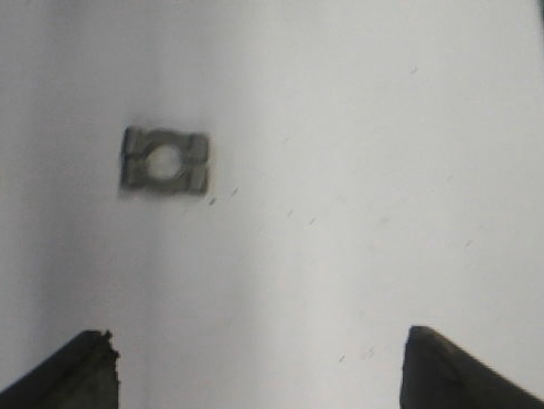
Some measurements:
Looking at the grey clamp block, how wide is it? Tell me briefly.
Looks like 5.2 centimeters.
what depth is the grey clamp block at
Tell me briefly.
Close to 32.2 centimeters.
